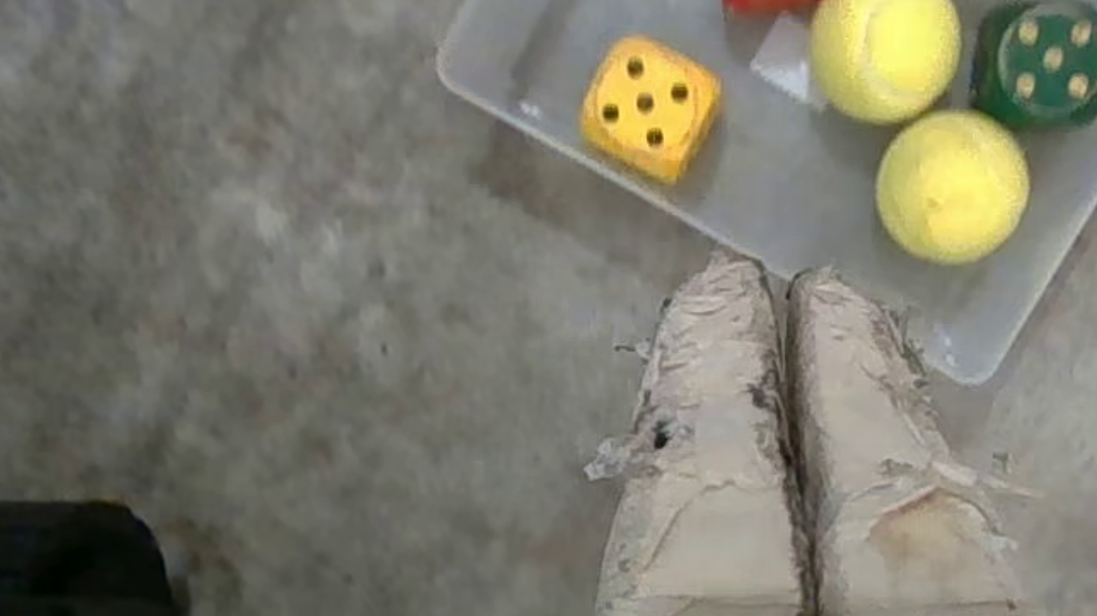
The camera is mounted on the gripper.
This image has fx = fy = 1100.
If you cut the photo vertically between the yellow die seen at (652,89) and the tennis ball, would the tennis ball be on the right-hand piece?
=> yes
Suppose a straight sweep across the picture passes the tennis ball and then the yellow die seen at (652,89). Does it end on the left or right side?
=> left
